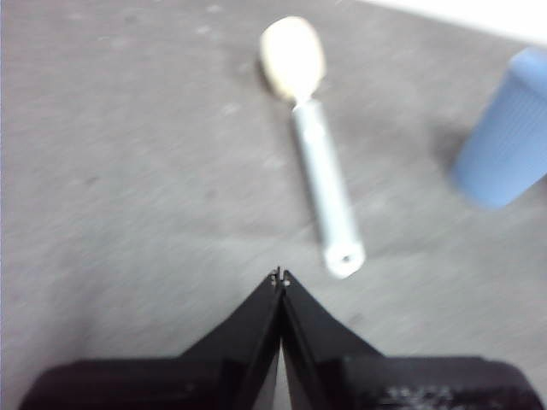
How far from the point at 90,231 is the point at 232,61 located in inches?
10.30

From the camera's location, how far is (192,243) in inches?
9.02

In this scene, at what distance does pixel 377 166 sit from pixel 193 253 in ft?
0.631

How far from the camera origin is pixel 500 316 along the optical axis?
260 millimetres

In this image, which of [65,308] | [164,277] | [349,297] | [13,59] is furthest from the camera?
[13,59]

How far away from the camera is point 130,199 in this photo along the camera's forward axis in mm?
238

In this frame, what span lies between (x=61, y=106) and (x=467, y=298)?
0.314 metres

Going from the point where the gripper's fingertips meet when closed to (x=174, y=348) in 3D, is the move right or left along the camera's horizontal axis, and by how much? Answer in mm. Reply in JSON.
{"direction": "left", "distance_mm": 50}

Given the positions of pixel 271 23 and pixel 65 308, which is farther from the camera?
pixel 271 23

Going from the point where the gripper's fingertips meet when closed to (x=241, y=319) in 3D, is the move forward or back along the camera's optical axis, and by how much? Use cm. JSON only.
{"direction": "back", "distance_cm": 3.7}

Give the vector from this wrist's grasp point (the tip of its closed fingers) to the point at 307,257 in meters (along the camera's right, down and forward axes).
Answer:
(0.017, 0.006, 0.114)

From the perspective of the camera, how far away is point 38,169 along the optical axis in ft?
0.769

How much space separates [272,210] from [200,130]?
0.095 metres

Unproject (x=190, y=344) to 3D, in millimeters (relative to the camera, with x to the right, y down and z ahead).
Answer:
(-43, 67, 187)

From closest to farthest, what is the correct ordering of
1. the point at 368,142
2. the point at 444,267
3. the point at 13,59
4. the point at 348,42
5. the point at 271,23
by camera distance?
the point at 444,267, the point at 13,59, the point at 368,142, the point at 271,23, the point at 348,42

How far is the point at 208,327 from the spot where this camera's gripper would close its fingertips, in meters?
0.081

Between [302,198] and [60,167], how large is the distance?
0.525ft

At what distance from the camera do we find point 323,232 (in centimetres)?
26.3

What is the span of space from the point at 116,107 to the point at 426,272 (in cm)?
25.8

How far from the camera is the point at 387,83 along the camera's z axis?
19.14 inches

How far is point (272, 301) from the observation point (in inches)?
4.24

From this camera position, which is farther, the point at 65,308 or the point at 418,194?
the point at 418,194

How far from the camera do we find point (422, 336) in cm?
23.1

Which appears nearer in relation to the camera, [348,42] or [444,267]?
[444,267]

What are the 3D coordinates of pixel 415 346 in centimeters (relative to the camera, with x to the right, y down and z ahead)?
(7.8, 8.1, 22.4)

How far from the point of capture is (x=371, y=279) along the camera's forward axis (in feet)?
0.819

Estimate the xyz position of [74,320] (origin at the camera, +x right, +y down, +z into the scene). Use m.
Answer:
(-0.094, 0.053, 0.180)
